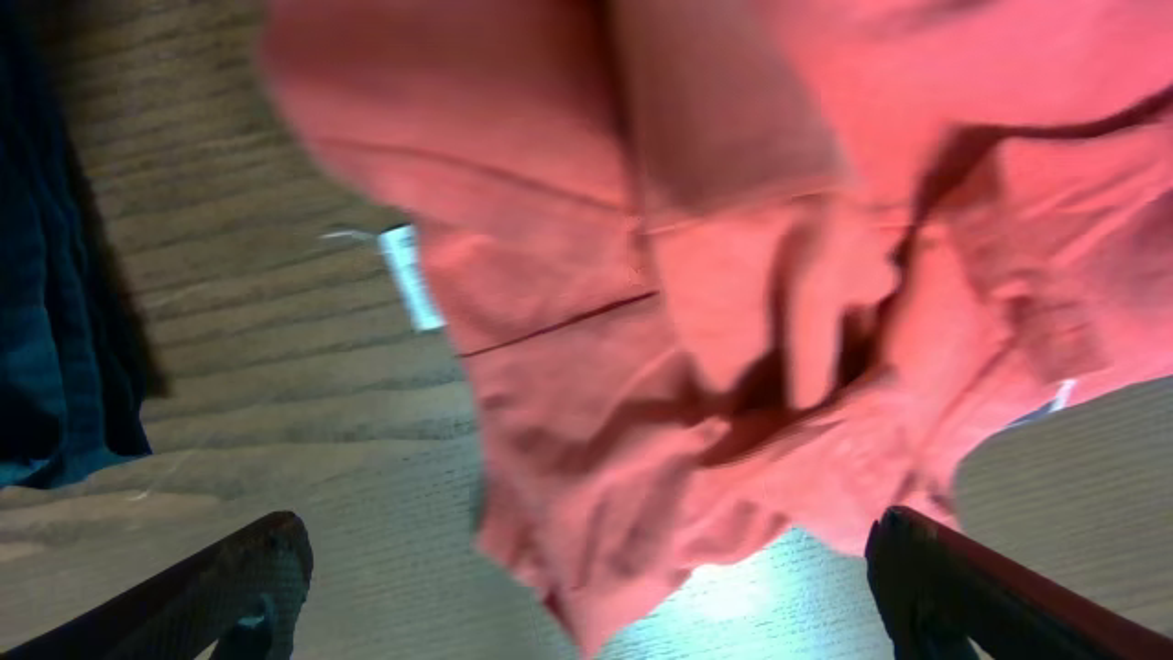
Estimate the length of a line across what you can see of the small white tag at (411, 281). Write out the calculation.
Real span ~ 3.2 cm
Edge pixels: (394, 230), (427, 329)
Span in the image = sqrt((427 - 394)**2 + (329 - 230)**2) = 104 px
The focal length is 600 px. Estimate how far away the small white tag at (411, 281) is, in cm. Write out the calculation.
Depth = focal length * real span / span in the image = 600 * 3.2 / 104 = 18.5 cm
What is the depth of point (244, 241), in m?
0.174
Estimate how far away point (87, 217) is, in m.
0.168
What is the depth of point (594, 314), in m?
0.174
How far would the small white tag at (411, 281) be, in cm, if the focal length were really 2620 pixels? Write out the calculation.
Depth = focal length * real span / span in the image = 2620 * 3.2 / 104 = 80.6 cm
